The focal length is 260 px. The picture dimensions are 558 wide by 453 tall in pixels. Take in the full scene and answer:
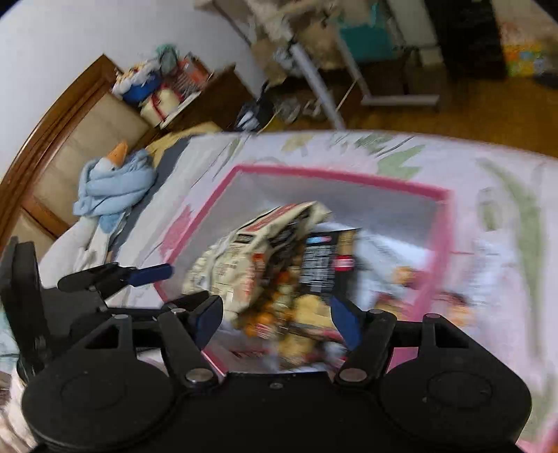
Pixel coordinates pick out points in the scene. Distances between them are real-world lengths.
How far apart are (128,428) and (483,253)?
0.299m

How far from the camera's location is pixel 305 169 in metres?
0.267

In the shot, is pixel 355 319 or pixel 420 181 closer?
pixel 355 319

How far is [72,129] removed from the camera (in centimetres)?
87.9

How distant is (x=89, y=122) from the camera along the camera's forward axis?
913mm

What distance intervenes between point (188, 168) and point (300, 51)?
54.2cm

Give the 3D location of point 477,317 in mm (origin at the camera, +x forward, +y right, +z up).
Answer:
(184, 191, -71)

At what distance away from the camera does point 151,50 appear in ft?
3.293

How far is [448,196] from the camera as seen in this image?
0.160m

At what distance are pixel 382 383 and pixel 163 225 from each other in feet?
2.279

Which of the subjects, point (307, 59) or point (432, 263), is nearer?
point (432, 263)

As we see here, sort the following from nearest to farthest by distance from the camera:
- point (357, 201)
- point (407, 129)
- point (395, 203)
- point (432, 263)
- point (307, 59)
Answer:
point (432, 263) < point (395, 203) < point (357, 201) < point (307, 59) < point (407, 129)

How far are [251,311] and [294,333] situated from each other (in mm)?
52

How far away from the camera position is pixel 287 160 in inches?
18.98

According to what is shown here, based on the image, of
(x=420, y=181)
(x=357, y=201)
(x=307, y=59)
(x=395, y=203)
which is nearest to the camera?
(x=395, y=203)

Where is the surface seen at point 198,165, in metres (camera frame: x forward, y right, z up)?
(0.725, -0.227, 0.231)

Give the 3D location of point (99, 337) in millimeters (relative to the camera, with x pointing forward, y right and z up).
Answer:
(65, -56, -30)

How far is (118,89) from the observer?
89.2 centimetres

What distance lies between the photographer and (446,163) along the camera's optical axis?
0.937 ft

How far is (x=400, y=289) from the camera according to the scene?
0.231 meters

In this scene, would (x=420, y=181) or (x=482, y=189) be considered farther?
(x=420, y=181)

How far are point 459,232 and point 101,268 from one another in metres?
0.393

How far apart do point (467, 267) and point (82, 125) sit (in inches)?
56.57
